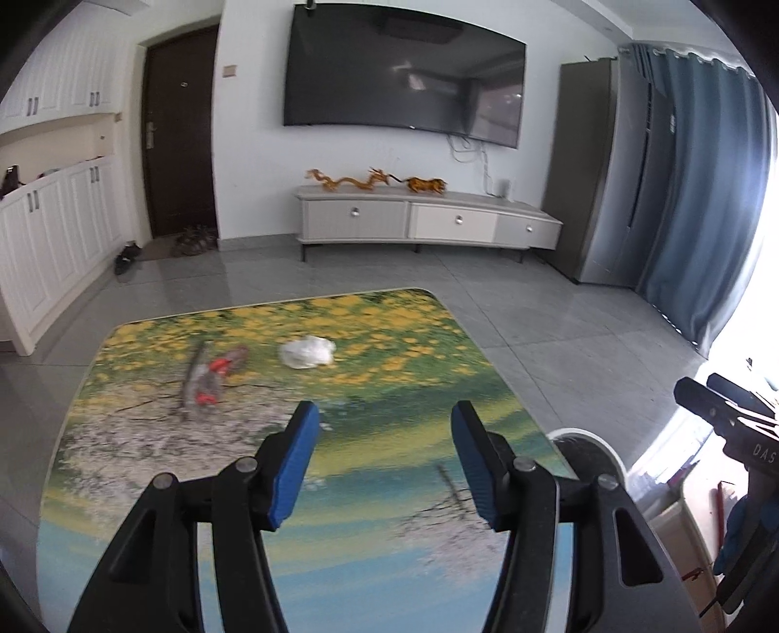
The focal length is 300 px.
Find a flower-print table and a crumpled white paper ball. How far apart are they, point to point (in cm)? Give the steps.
Flower-print table: pixel (389, 331), depth: about 42.1 cm
Crumpled white paper ball: pixel (307, 351), depth: about 33.2 cm
Offset across the image: about 9.6 cm
Depth offset = 42.1 - 33.2 = 8.9 cm
Straight-line distance = sqrt(offset across the image^2 + depth offset^2) = sqrt(9.6^2 + 8.9^2) = 13.1 cm
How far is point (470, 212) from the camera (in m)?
1.701
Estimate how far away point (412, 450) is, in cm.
26.6
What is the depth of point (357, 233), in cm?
165.8
